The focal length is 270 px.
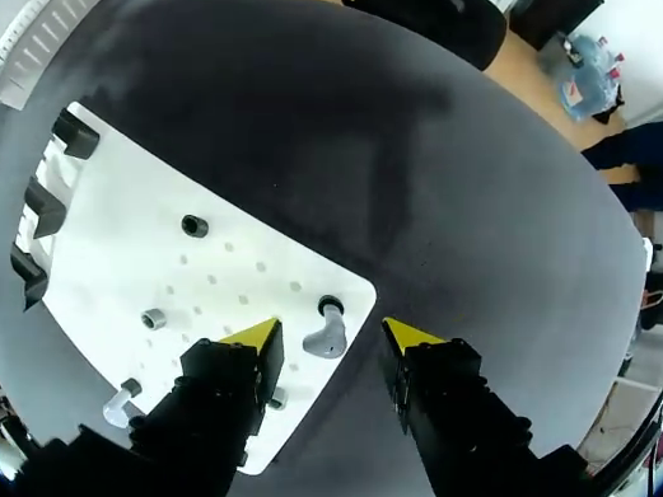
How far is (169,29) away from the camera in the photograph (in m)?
0.141

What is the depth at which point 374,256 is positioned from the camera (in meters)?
0.145

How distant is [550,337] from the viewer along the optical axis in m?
0.151

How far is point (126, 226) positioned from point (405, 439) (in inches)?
8.78

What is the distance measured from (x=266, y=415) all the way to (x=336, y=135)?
0.168m

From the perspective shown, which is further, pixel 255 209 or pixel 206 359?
pixel 255 209

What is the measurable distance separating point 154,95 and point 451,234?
0.731 ft

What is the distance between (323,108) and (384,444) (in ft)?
0.717

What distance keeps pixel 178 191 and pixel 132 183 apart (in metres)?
0.038

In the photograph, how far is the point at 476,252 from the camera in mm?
148

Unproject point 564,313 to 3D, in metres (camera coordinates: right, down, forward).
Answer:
(0.186, 0.058, 0.152)

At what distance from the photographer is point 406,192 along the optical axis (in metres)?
0.147

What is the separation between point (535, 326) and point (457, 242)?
9.7cm

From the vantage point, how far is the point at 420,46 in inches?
5.96

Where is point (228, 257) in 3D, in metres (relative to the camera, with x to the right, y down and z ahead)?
(-0.054, 0.005, 0.133)

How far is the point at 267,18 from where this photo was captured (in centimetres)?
14.6

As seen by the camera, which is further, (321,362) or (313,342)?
(321,362)

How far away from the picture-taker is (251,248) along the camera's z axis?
13.4 centimetres

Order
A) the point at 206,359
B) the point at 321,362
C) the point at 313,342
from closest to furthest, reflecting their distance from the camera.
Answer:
the point at 206,359, the point at 313,342, the point at 321,362

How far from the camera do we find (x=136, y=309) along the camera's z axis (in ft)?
0.424

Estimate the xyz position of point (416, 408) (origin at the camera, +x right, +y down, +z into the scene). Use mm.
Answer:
(26, 50, 70)

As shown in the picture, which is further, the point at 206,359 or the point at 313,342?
the point at 313,342

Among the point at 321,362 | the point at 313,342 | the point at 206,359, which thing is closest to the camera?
the point at 206,359
